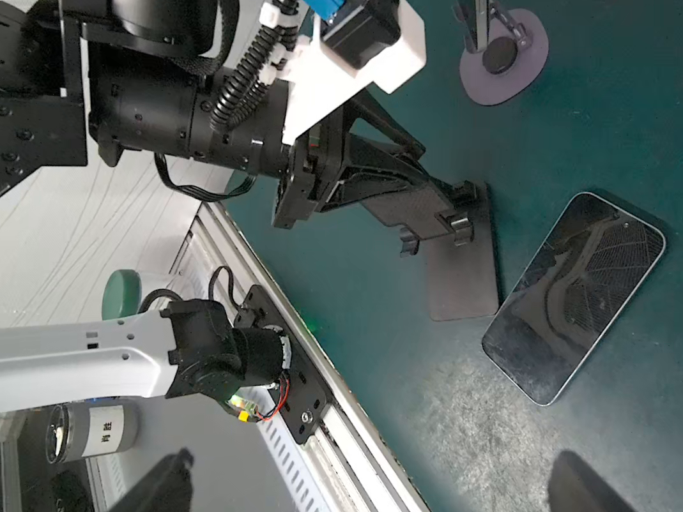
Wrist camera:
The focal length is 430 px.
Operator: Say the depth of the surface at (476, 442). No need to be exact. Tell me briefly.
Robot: Roughly 358 millimetres from the viewpoint.
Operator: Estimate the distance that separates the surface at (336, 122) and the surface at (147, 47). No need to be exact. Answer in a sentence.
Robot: I'd say 104 millimetres.
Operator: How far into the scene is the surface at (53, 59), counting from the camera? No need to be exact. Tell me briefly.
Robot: 221 millimetres, roughly.
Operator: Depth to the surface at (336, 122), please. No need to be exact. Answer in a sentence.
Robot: It's roughly 255 millimetres from the lens.
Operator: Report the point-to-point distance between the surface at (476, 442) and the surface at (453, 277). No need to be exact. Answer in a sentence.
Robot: They're about 131 millimetres apart.
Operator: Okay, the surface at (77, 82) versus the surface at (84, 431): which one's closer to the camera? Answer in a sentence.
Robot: It's the surface at (77, 82).
